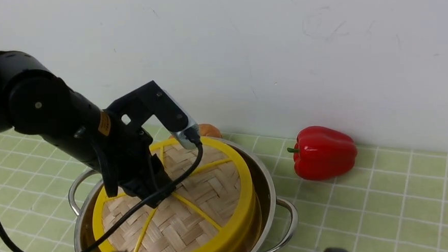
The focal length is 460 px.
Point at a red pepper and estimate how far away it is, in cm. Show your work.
Position in the image: (325, 147)
Endpoints: (294, 161), (353, 141)
Apparent size = sqrt((353 - 294)^2 + (161 - 141)^2) = 62 px
True size ≈ 8.9 cm
Depth = focal length * true size / apparent size = 460 * 8.9 / 62 = 66.0 cm
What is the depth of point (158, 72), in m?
0.781
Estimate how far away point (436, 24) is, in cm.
54.7
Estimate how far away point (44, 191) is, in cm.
83.9
